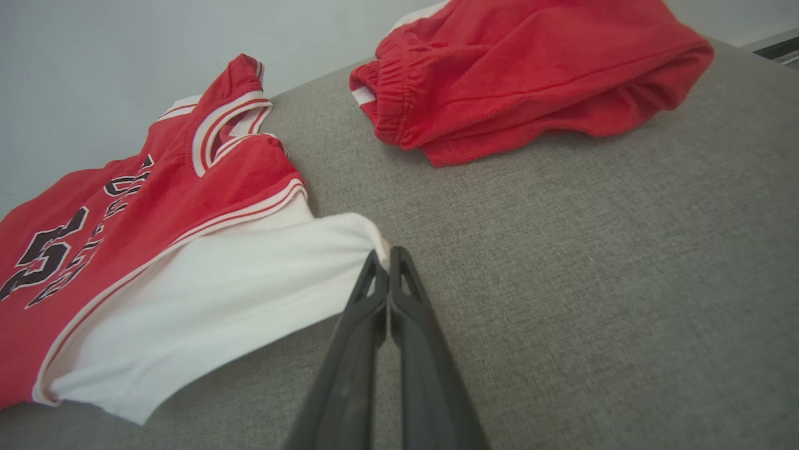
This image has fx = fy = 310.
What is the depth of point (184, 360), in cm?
13.4
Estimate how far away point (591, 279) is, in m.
0.121
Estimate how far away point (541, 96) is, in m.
0.136
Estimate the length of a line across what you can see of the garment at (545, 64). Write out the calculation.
Physical size ≈ 18.7 cm
Edge pixels: (356, 100), (699, 35)
Size in the image = √((699 − 356)² + (100 − 35)²) = 349 px
